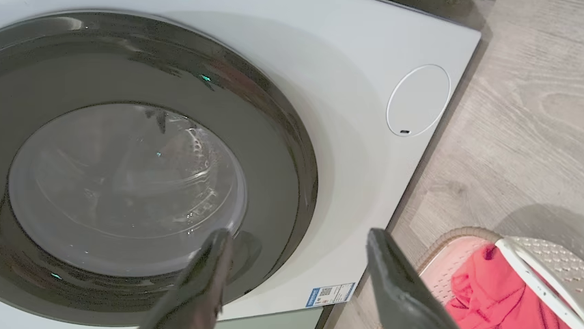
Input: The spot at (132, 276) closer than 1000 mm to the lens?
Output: Yes.
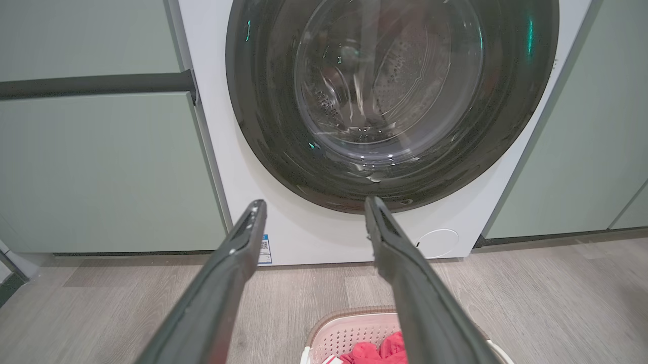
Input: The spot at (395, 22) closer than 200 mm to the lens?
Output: No.
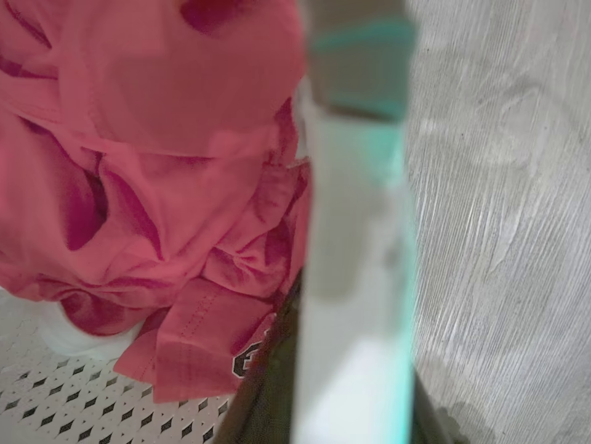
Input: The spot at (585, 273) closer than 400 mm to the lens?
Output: Yes.
